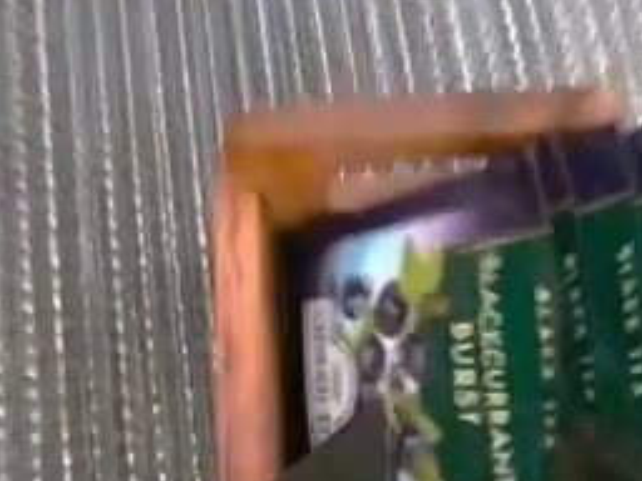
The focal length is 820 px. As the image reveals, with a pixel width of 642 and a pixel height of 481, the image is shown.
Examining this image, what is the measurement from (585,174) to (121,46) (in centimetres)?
13.8

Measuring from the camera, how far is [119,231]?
20.6 cm

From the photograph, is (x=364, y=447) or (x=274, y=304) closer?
(x=364, y=447)

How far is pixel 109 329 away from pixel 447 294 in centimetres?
9.4

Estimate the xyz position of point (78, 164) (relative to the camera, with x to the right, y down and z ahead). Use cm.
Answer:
(-6.0, -1.9, 21.2)

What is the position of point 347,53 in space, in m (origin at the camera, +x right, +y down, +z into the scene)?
(0.008, -0.049, 0.218)

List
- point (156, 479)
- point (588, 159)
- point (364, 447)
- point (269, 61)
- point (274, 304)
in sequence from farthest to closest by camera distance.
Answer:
point (269, 61) → point (156, 479) → point (274, 304) → point (588, 159) → point (364, 447)

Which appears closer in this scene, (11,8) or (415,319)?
(415,319)

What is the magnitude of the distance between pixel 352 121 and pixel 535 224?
3.9 centimetres

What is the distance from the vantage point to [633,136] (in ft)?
0.424

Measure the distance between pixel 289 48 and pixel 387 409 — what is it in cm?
11.4

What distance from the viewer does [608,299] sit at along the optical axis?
124 millimetres

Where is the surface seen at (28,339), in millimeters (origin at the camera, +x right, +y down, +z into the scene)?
(-68, 24, 198)

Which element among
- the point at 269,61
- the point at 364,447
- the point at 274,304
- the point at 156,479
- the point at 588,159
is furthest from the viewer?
the point at 269,61

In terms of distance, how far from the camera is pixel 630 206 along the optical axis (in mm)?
126

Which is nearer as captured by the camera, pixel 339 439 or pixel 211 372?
pixel 339 439

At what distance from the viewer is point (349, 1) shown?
8.77 inches

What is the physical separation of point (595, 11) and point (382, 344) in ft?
0.413

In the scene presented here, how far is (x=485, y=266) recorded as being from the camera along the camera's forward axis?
0.135 meters

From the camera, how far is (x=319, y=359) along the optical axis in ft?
0.490

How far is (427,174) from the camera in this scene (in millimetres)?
143

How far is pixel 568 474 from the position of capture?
0.312 ft
